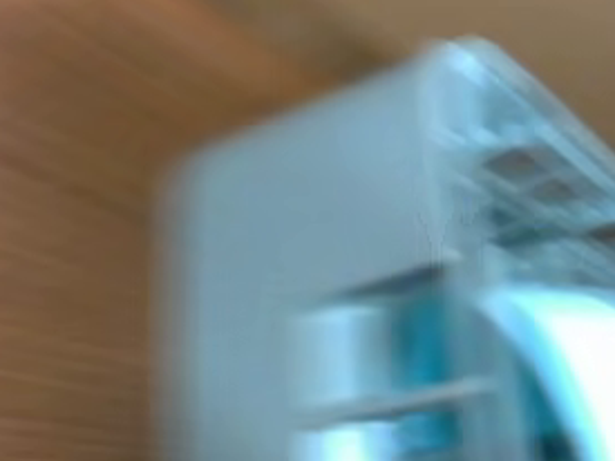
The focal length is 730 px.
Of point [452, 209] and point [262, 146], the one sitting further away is point [262, 146].
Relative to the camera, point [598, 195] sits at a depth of 30.2 cm.
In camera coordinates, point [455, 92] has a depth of 19.2 cm.
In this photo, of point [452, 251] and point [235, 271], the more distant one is point [235, 271].
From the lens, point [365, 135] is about 19.5 cm away.
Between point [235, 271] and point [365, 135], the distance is 5.7 cm.
